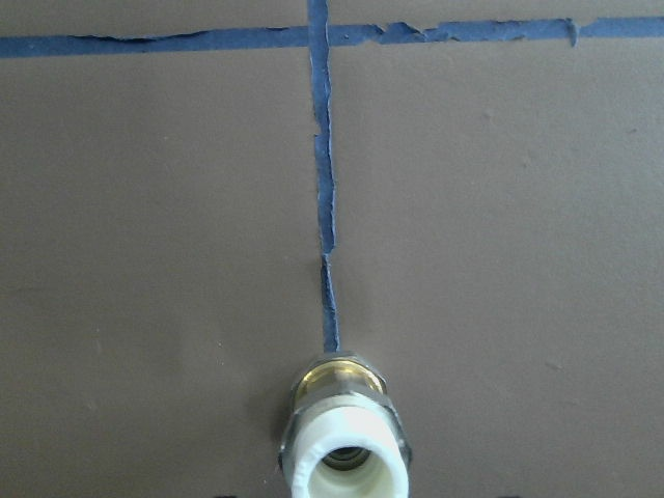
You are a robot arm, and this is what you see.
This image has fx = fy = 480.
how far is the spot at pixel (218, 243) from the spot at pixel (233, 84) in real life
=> ~7.7cm.
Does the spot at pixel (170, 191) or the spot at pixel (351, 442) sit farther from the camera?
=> The spot at pixel (170, 191).
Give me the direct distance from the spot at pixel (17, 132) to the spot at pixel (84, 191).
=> ~4.2cm.
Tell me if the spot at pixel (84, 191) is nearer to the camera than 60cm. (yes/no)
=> Yes.
